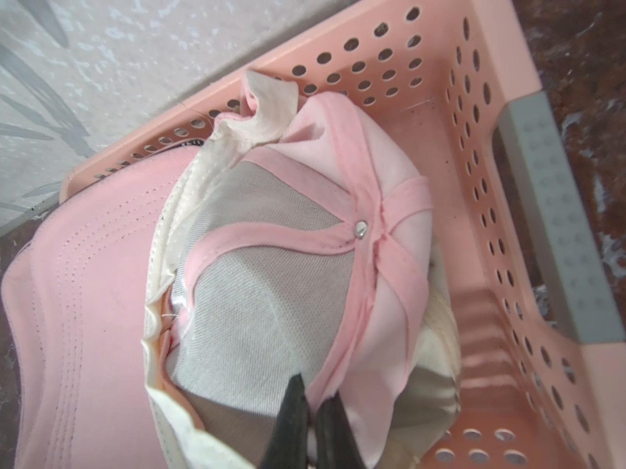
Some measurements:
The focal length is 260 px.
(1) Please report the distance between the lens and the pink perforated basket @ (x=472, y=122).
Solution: 0.134 meters
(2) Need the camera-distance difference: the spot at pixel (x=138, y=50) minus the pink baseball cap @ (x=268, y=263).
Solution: 0.126 meters
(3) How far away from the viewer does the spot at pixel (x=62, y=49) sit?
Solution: 0.218 meters
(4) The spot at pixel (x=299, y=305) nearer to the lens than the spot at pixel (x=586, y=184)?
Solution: yes
